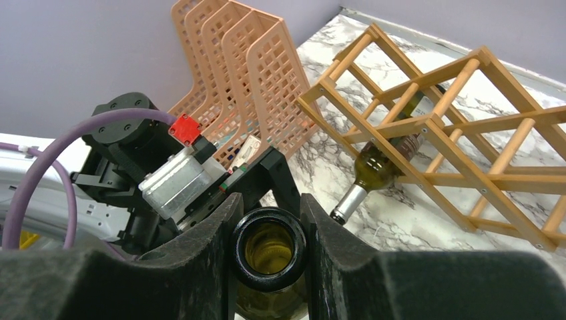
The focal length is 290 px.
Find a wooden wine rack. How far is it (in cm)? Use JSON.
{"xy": [506, 178], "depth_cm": 31.0}
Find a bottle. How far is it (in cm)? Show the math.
Location: (267, 241)
Endpoints: (233, 263), (306, 263)
Span in the image = 306 - 233 = 73 px
True span ≈ 2.6 cm
Depth = focal length * true span / span in the image = 290 * 2.6 / 73 = 10.3 cm
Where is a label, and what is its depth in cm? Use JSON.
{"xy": [252, 143], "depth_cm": 63.4}
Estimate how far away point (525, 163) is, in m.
0.476
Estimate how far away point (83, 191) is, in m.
0.306
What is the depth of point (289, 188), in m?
0.274
